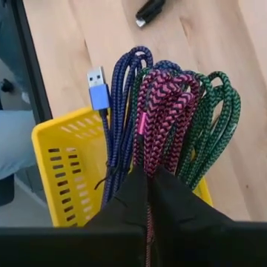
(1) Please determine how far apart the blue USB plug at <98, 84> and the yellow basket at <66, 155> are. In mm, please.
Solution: 79 mm
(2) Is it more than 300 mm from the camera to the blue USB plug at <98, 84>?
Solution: No
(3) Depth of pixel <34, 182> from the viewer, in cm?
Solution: 105.4 cm
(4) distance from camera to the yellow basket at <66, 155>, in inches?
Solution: 8.3 in
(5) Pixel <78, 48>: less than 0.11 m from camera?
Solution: No
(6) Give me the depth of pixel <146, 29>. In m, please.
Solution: 0.232 m
